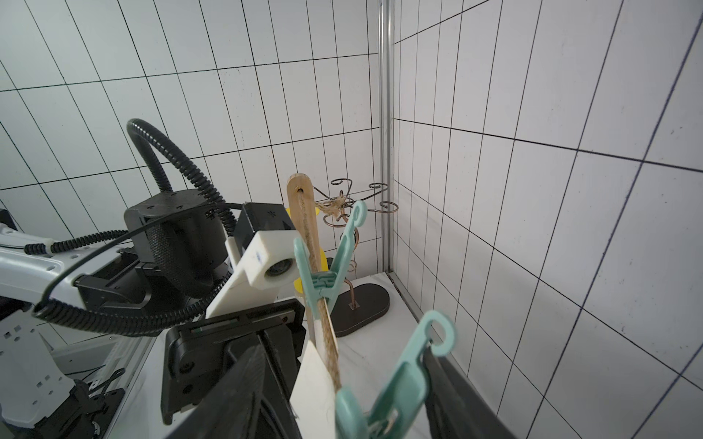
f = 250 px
Measured from the camera, point column 364, row 69 is 63 centimeters away.
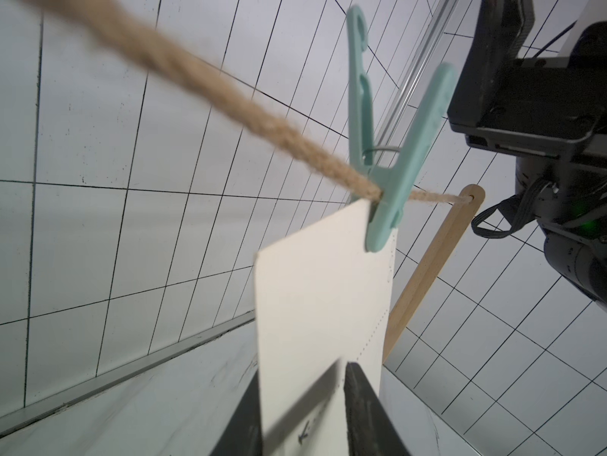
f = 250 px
Measured from the camera, point column 253, row 363 is 51 centimeters away.
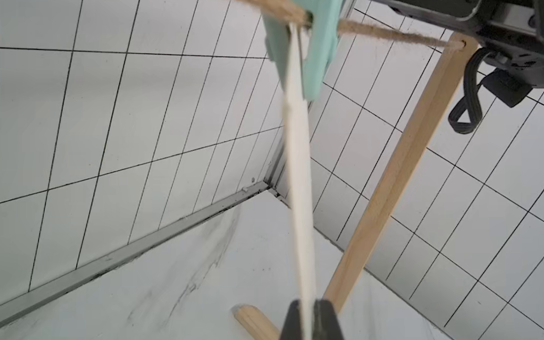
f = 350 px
Measured from the camera, point column 152, row 304 is 51 centimeters away.
